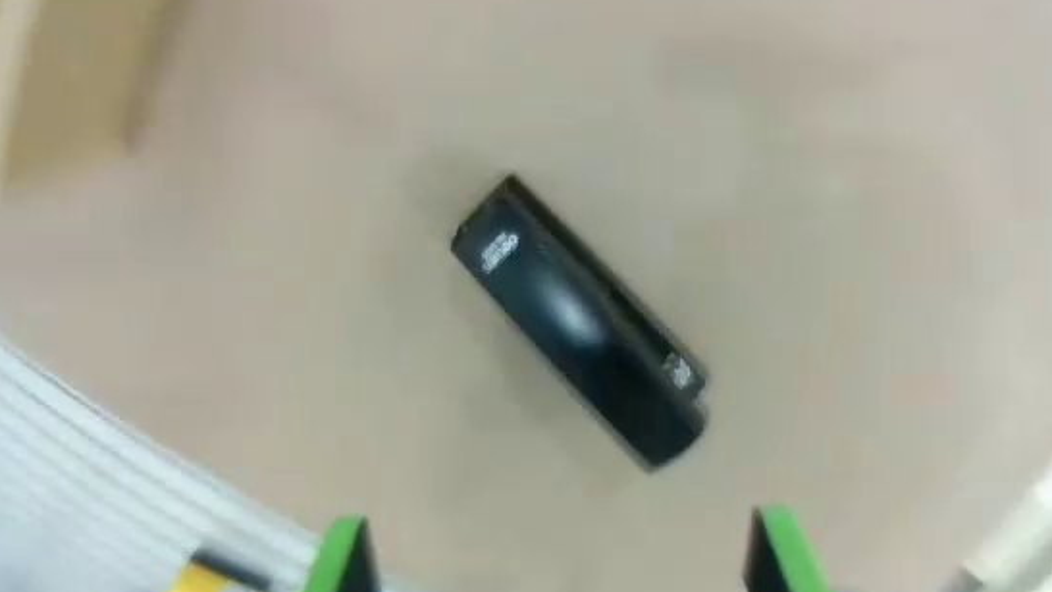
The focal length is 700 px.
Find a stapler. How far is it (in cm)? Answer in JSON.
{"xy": [580, 322], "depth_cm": 24.2}
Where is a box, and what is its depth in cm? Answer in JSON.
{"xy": [51, 24], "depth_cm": 17.7}
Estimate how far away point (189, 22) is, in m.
0.247
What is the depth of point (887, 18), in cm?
23.5
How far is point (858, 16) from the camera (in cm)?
23.5
